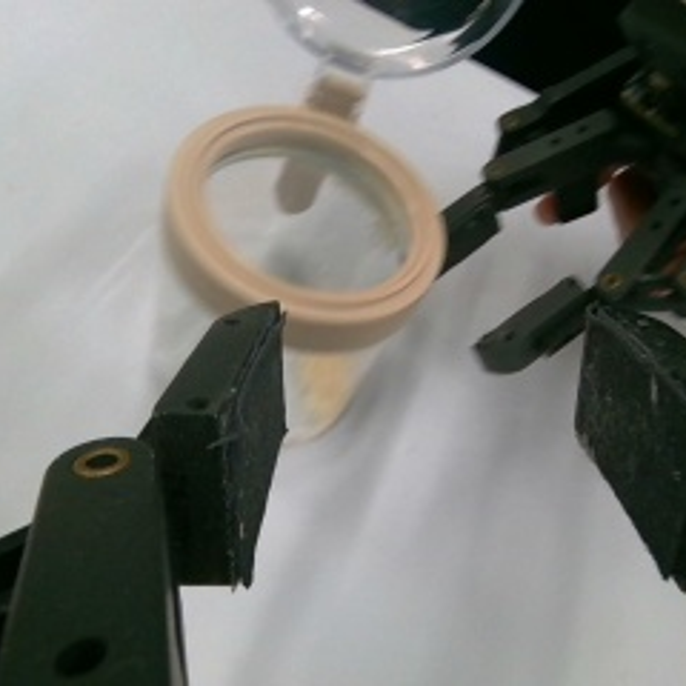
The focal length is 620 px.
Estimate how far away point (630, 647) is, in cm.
24.0
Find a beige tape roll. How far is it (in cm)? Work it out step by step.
Location: (347, 321)
Edges: (173, 169), (429, 282)
Span in pixels = sqrt((429 - 173)^2 + (282 - 169)^2) = 280 px
Physical span: about 7.5 cm
Distance = focal length * physical span / span in pixels = 620 * 7.5 / 280 = 16.6 cm
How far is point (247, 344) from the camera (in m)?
0.089
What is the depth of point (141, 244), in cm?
25.8
